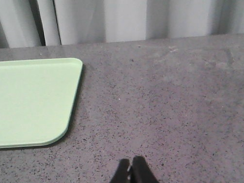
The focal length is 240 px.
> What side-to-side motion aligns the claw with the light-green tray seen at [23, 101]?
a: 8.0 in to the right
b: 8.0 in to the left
b: 8.0 in to the left
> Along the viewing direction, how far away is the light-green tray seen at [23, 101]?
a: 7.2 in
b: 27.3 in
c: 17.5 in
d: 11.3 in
c: 17.5 in
